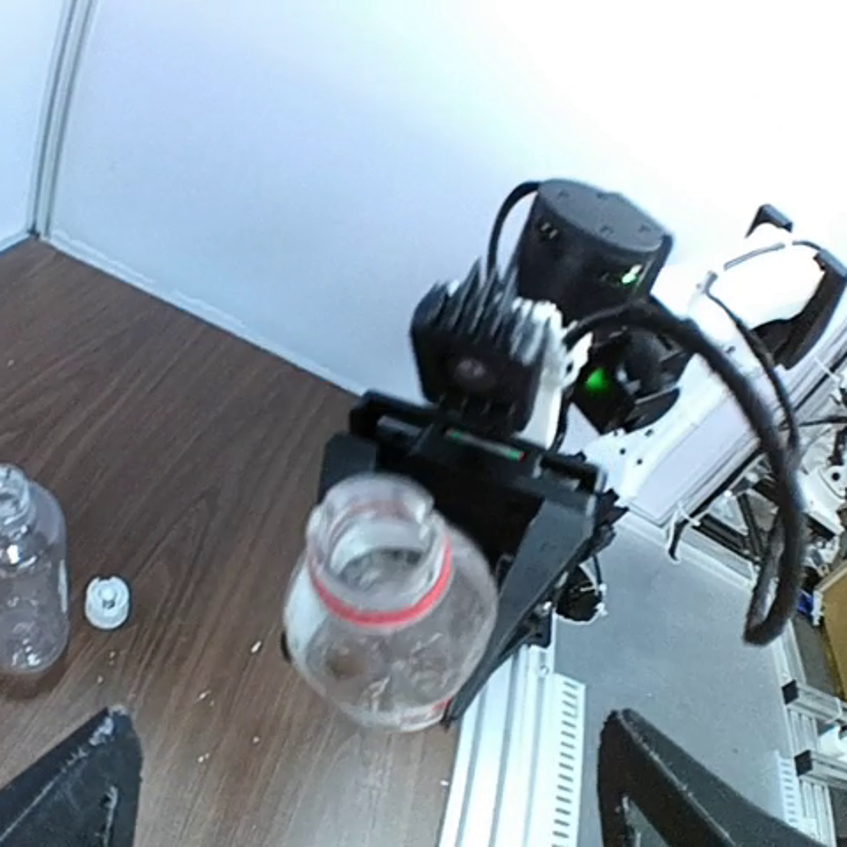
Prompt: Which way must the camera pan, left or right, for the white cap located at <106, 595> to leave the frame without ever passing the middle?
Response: right

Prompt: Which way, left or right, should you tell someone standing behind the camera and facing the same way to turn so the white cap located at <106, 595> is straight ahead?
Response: left

